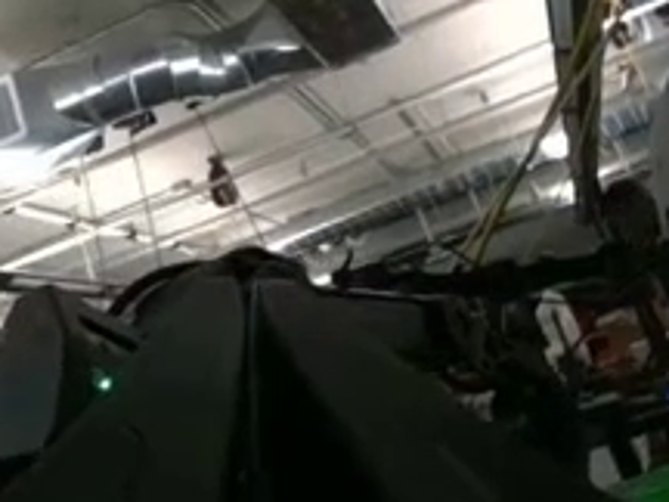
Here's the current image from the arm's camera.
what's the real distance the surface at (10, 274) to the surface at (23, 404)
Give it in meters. 5.05
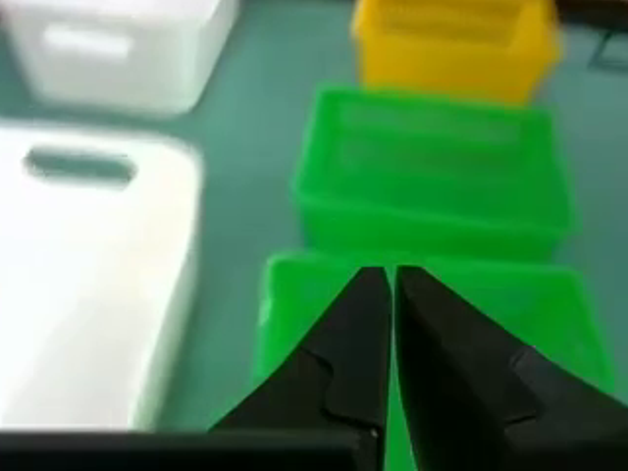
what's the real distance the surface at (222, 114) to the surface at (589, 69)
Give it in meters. 0.32
